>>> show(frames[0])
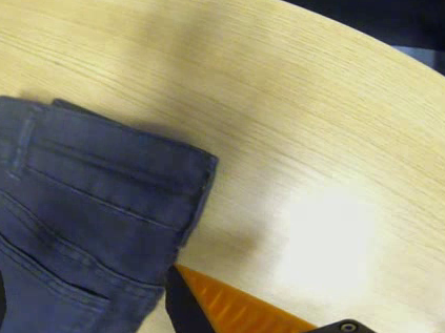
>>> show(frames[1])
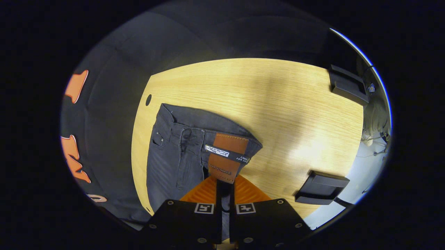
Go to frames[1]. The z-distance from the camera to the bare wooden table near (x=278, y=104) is 15.6 cm.
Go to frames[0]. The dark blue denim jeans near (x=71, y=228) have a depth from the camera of 21.7 cm.
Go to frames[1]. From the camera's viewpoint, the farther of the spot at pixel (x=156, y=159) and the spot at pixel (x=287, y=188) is the spot at pixel (x=156, y=159).
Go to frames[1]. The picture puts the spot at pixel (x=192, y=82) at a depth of 26.2 cm.
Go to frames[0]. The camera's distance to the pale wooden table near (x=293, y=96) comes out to 23.1 cm.
